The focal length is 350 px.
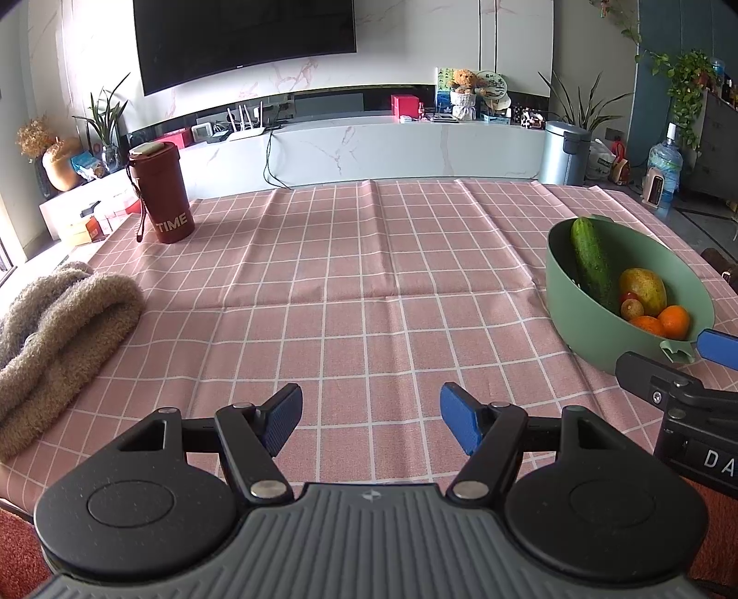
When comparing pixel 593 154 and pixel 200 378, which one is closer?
pixel 200 378

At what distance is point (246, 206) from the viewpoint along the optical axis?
570 mm

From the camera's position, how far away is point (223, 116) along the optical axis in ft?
5.312

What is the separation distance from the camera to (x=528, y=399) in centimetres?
25.5

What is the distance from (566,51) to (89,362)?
8.261ft

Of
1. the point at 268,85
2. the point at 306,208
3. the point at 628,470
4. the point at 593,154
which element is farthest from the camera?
the point at 593,154

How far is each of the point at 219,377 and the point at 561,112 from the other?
231.2cm

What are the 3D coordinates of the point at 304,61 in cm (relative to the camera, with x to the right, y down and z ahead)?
(-35.5, -131.9, 147.5)

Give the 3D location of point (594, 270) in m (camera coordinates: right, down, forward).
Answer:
(0.218, -0.036, 0.282)

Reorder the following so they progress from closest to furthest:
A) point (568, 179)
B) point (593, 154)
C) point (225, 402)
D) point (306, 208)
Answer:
point (225, 402)
point (306, 208)
point (568, 179)
point (593, 154)

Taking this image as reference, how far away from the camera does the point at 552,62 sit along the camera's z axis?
147.7cm

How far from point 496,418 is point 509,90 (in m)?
2.166

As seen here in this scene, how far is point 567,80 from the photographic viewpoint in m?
1.549

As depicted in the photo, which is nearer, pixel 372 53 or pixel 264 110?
pixel 372 53

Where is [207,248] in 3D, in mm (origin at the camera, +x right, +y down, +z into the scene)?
(-242, -88, 465)

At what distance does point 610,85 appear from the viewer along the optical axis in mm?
1529

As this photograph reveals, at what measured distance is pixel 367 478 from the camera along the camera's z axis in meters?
0.216

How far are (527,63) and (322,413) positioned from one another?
219.9 cm

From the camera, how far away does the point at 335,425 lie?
0.817 feet

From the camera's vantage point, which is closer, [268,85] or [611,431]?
[611,431]

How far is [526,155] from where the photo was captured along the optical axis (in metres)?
1.675

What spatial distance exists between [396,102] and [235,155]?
2.957 feet

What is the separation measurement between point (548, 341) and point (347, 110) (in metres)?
1.878
